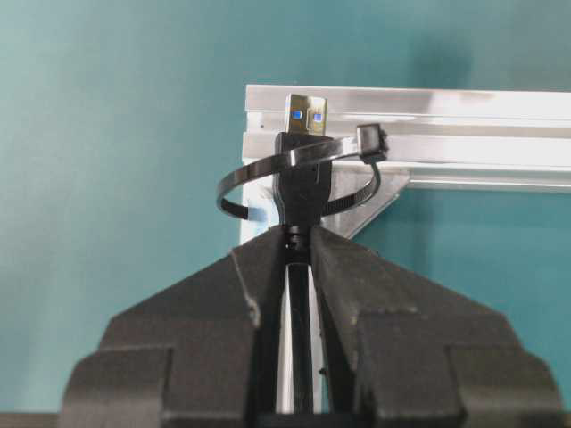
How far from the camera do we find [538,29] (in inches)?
9.11

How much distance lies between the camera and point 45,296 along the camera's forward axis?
0.715 ft

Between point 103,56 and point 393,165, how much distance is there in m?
0.128

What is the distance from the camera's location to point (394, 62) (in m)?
0.231

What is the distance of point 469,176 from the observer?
202 mm

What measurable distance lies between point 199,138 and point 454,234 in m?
0.105

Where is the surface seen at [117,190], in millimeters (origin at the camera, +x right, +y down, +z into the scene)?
(-64, -12, 225)

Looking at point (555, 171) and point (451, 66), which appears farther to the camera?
point (451, 66)

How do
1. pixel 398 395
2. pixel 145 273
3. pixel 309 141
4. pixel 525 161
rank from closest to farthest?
pixel 398 395 → pixel 309 141 → pixel 525 161 → pixel 145 273

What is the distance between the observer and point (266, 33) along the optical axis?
23.6 cm

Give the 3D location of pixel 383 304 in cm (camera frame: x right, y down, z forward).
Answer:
(1.5, 1.2, 8.8)

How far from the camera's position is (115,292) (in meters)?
0.217

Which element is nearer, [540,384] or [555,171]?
[540,384]

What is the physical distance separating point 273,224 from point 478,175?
0.242ft

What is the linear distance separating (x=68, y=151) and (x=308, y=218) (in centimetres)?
11.6

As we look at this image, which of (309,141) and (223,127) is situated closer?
(309,141)

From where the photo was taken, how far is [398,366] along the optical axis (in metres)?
0.072

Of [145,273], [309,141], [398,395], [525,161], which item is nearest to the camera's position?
[398,395]

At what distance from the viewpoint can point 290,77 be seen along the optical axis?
232 mm

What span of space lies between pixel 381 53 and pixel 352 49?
0.038ft

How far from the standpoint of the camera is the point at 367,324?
81mm

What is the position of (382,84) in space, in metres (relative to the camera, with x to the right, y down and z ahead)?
(0.040, -0.055, 0.230)

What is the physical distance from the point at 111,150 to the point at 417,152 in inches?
4.64
